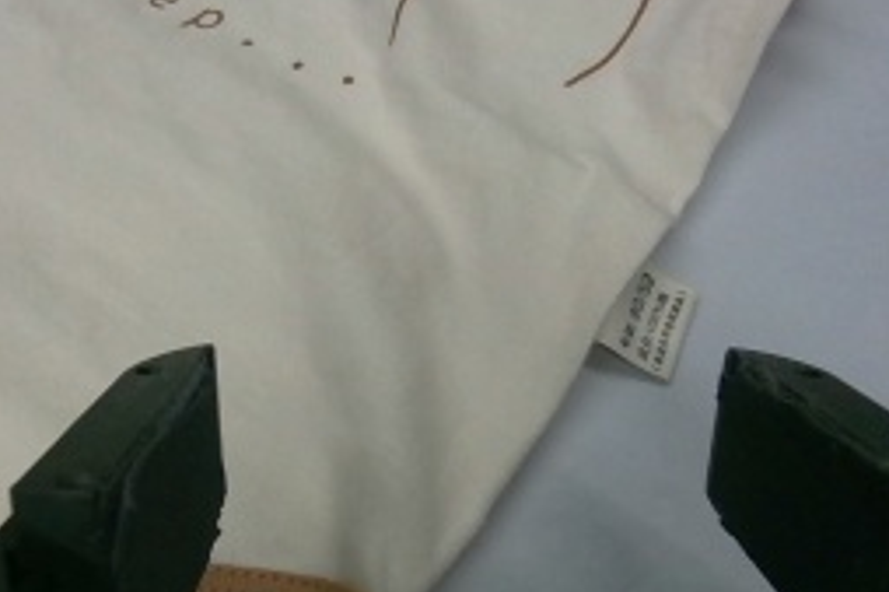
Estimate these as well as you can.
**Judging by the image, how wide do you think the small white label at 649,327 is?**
14 mm.

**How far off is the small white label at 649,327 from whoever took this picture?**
137 mm.

